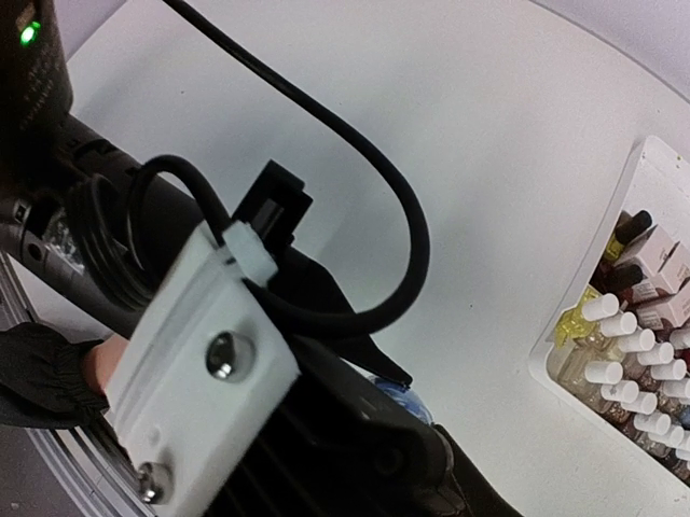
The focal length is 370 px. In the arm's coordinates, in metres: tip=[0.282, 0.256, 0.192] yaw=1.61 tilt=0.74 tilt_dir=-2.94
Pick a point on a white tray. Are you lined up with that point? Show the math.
White tray: at (652, 185)
Where the gripper would land if lowered vertically: (372, 388)
Error right in the image ~ 0.302 m
Error up in the image ~ 0.165 m
Image right, in the arm's axes = (cos(yaw), sin(yaw)) = (cos(1.61), sin(1.61)) = (-0.039, 0.999)
Image up, in the arm's axes = (-sin(yaw), cos(yaw)) = (-0.999, -0.039)
Move = error right * image right + error up * image up = 0.302 * (-0.039, 0.999) + 0.165 * (-0.999, -0.039) = (-0.177, 0.295) m
New position = tip + move = (0.282, 0.256) + (-0.177, 0.295) = (0.105, 0.551) m
Length of the move = sqrt((-0.177)**2 + 0.295**2) = 0.344 m
Lined up (within 0.02 m)? 0.344 >= 0.02, so no
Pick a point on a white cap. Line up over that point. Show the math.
White cap: at (599, 372)
Where the gripper would land if lowered vertically: (372, 388)
Error right in the image ~ 0.164 m
Error up in the image ~ 0.001 m
Image right, in the arm's axes = (cos(yaw), sin(yaw)) = (cos(1.61), sin(1.61)) = (-0.039, 0.999)
Image up, in the arm's axes = (-sin(yaw), cos(yaw)) = (-0.999, -0.039)
Move = error right * image right + error up * image up = 0.164 * (-0.039, 0.999) + 0.001 * (-0.999, -0.039) = (-0.007, 0.164) m
New position = tip + move = (0.282, 0.256) + (-0.007, 0.164) = (0.275, 0.420) m
Length of the move = sqrt((-0.007)**2 + 0.164**2) = 0.164 m
Lined up before moving (within 0.02 m)? 0.164 >= 0.02, so no
